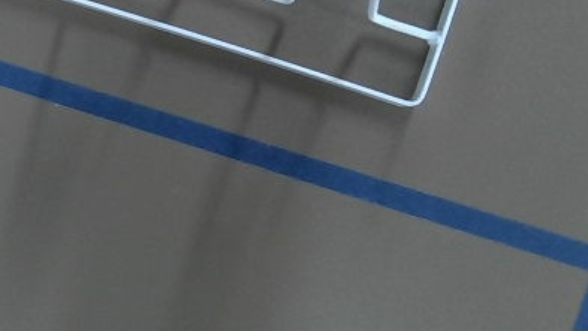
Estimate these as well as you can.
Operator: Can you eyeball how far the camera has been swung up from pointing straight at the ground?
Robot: About 4 deg
